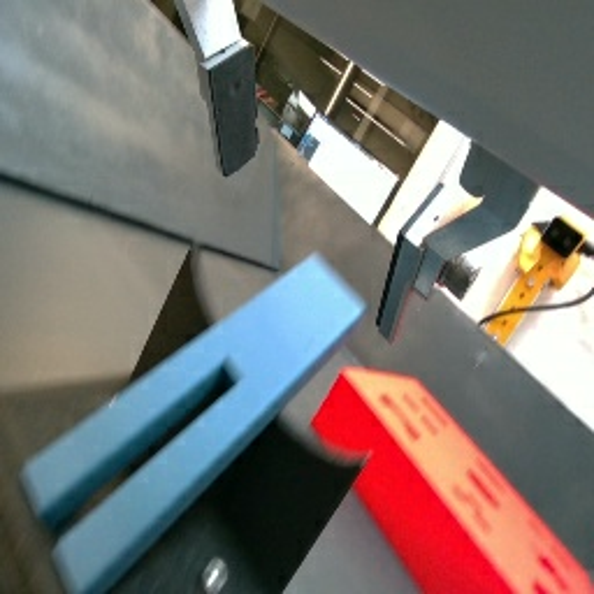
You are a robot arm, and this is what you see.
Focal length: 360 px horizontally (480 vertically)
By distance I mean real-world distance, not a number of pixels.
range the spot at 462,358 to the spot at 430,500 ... 31.2 centimetres
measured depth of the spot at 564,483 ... 46.4 centimetres
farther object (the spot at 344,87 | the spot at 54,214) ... the spot at 344,87
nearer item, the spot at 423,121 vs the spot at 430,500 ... the spot at 430,500
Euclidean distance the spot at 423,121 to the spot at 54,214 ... 392.4 centimetres
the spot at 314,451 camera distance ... 15.6 centimetres
